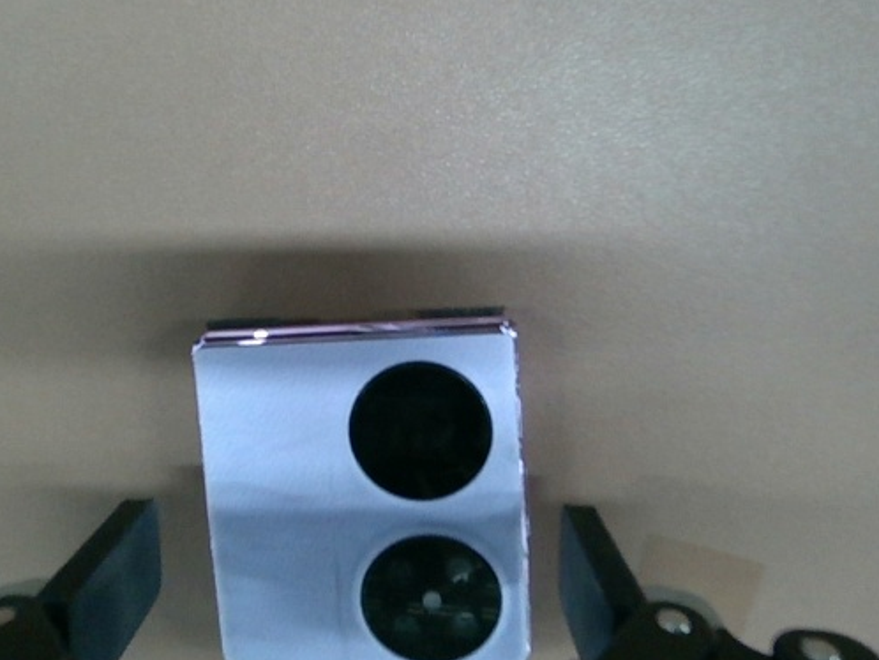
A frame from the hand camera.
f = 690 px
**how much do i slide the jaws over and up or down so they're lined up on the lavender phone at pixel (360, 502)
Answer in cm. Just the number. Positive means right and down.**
(+0.0, -0.9)

